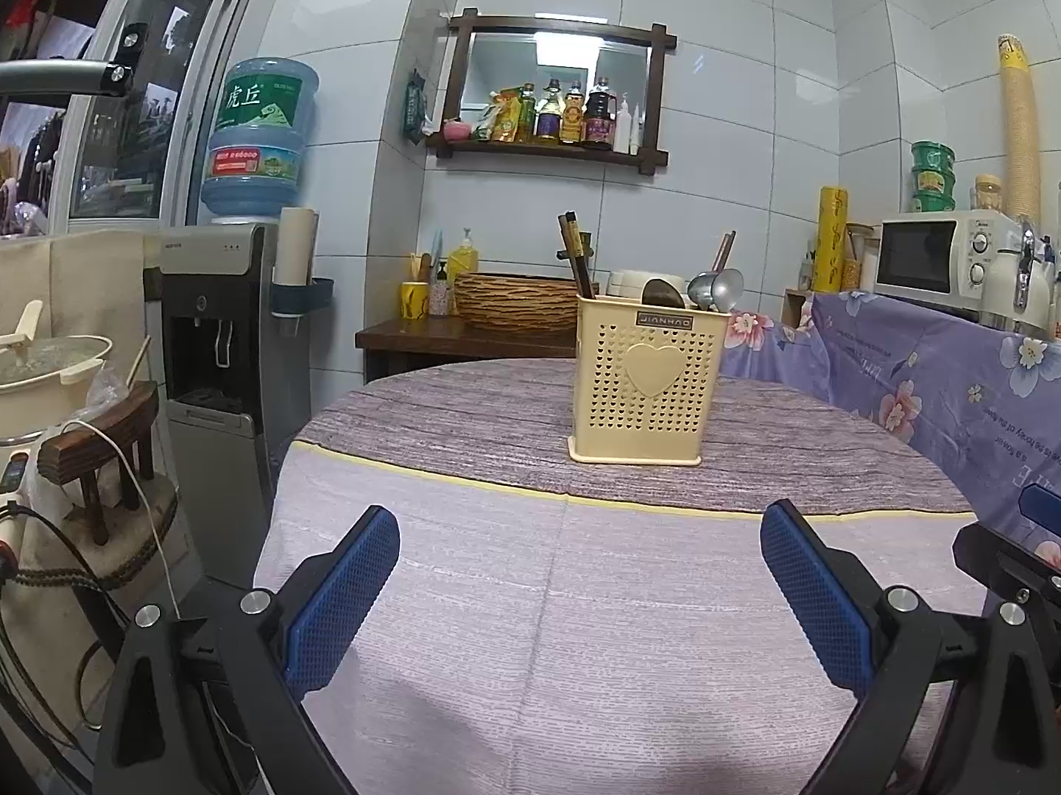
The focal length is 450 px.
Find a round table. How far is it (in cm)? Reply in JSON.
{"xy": [579, 620], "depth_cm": 22.2}
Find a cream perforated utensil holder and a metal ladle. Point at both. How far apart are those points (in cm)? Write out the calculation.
Cream perforated utensil holder: pixel (642, 383), depth ≈ 41.1 cm
Metal ladle: pixel (716, 288), depth ≈ 44.8 cm
Offset across the image ≈ 12.9 cm
Depth offset = 44.8 − 41.1 = 3.7 cm
Straight-line distance = √(offset across the image² + depth offset²) = √(12.9² + 3.7²) = 13.4 cm
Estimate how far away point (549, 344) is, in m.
1.018
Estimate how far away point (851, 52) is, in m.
1.152
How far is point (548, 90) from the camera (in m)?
1.219
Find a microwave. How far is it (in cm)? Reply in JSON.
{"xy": [940, 255], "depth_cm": 81.9}
